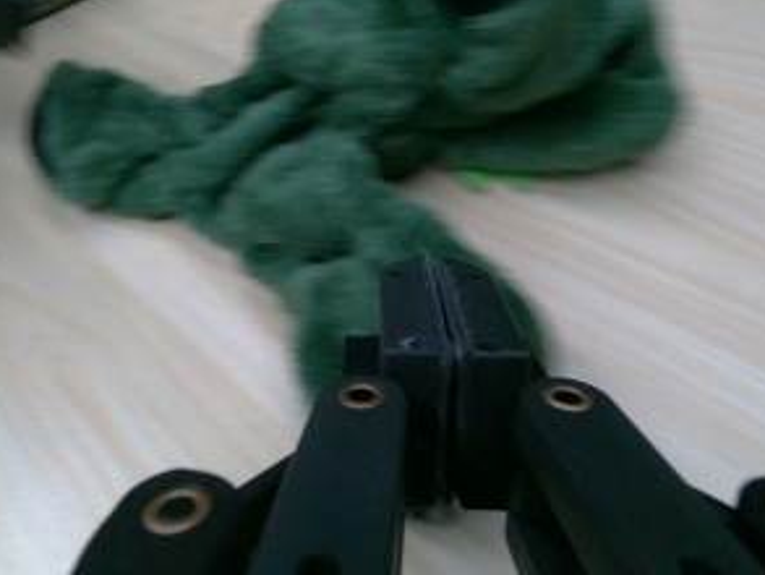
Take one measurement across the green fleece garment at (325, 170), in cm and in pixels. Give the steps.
True size ≈ 21.7 cm
Opposite edges: (107, 211), (676, 105)
Size in the image = sqrt((676 - 107)^2 + (211 - 105)^2) = 579 px
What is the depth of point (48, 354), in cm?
19.3
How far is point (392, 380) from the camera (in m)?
0.076
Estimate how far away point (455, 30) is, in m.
0.185
